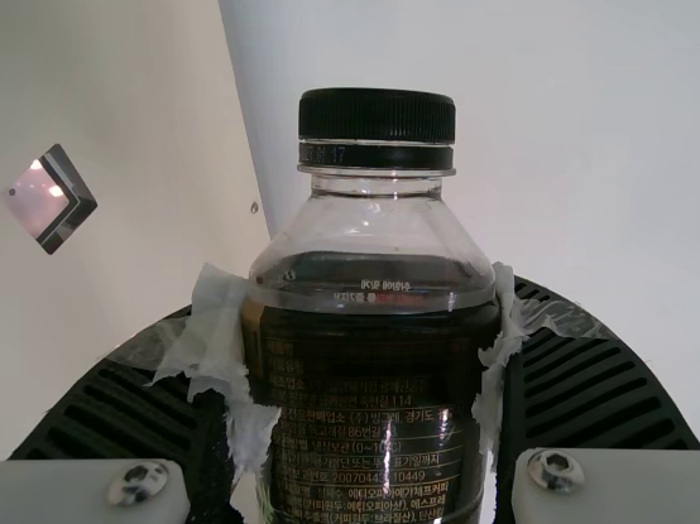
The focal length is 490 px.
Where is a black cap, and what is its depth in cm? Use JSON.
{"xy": [337, 113], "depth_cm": 9.7}
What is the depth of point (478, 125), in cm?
48.2
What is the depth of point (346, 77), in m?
0.49
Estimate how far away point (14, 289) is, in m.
0.33
